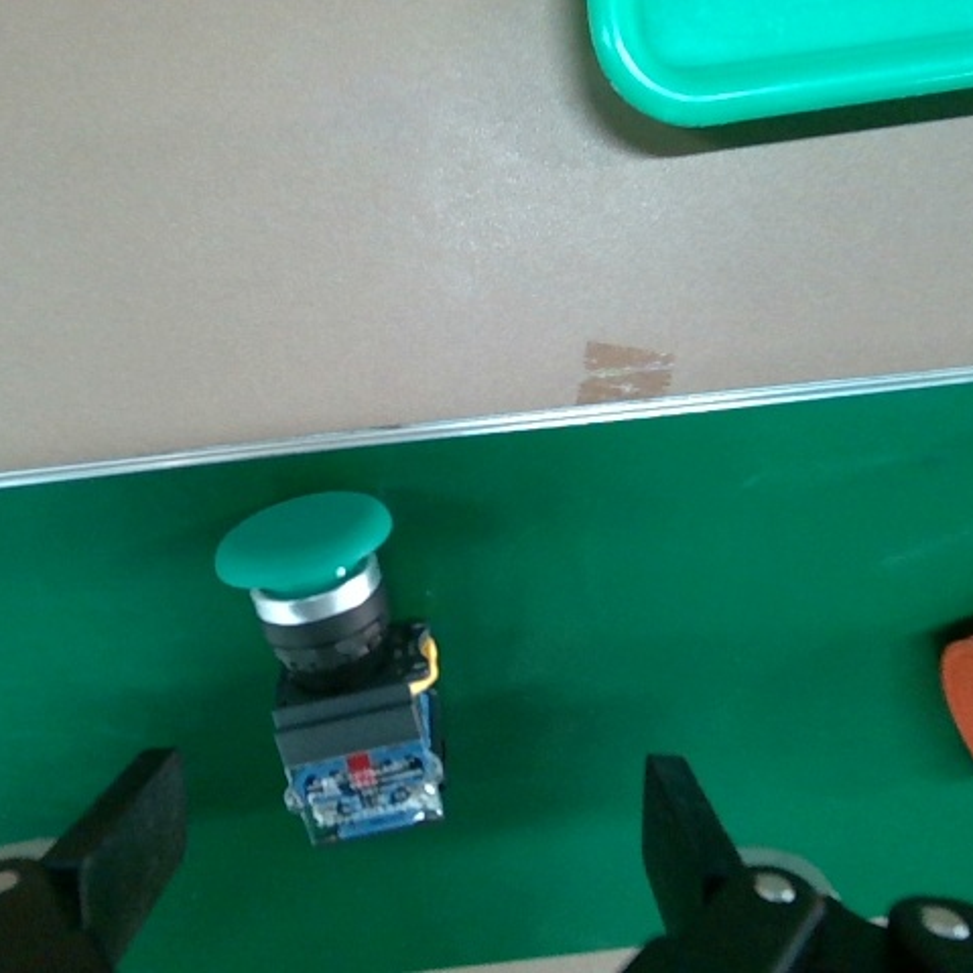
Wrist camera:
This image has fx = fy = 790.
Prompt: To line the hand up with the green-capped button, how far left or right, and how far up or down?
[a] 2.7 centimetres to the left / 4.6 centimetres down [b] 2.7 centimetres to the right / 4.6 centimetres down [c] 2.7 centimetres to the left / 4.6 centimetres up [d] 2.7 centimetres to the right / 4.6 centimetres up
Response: [c]

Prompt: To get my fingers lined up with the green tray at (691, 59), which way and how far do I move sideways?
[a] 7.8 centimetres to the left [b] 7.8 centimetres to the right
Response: [b]

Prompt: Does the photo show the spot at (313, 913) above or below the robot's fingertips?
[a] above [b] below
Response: [b]

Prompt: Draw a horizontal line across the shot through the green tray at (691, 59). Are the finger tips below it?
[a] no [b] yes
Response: [b]

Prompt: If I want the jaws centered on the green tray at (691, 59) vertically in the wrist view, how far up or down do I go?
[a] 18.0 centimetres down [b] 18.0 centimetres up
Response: [b]

